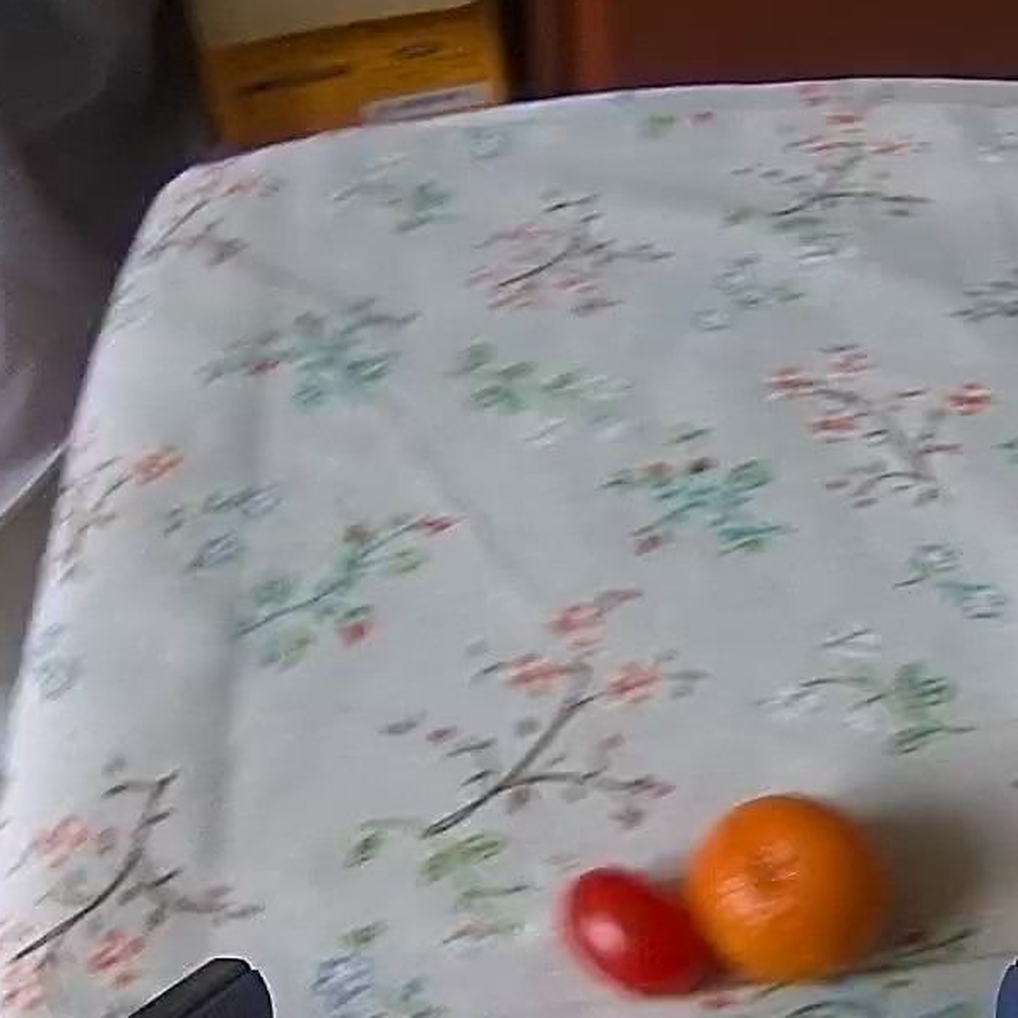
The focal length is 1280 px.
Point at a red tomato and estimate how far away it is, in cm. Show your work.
Location: (620, 924)
Edges: (566, 894), (703, 974)
Apparent span = √((703 - 566)² + (974 - 894)²) = 159 px
Physical span ≈ 2.8 cm
Distance = focal length × physical span / apparent span = 1280 × 2.8 / 159 = 22.5 cm
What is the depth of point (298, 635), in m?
0.27
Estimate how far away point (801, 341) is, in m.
0.33
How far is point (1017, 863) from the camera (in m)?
0.24
